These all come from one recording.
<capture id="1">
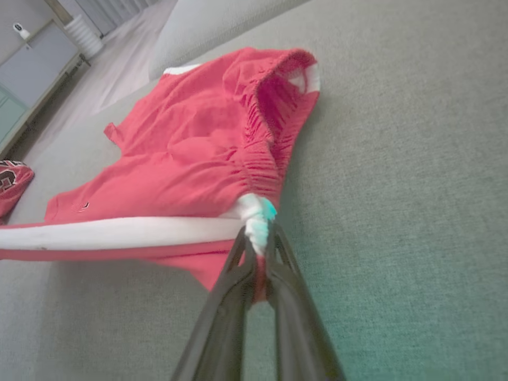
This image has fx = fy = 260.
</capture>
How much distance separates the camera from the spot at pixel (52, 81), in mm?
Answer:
2382mm
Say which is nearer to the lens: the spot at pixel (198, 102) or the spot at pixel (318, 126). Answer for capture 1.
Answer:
the spot at pixel (318, 126)
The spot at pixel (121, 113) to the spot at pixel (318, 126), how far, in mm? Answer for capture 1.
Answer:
344mm
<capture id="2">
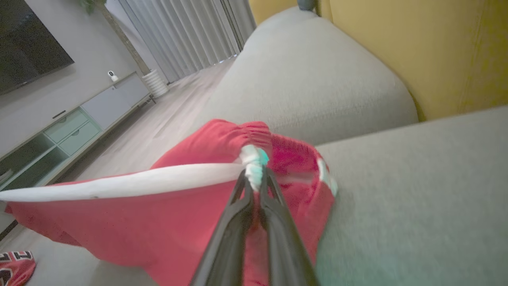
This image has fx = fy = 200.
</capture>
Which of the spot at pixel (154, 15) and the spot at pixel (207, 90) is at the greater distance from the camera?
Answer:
the spot at pixel (154, 15)
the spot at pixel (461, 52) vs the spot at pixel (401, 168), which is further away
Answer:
the spot at pixel (461, 52)
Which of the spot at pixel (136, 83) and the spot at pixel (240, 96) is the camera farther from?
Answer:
the spot at pixel (136, 83)
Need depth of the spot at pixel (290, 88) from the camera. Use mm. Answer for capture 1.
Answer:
206mm
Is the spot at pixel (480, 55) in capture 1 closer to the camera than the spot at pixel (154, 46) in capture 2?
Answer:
yes
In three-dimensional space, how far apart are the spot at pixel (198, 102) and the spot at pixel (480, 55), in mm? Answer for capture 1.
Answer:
219mm
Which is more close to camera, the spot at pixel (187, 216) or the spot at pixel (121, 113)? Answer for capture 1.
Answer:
the spot at pixel (187, 216)
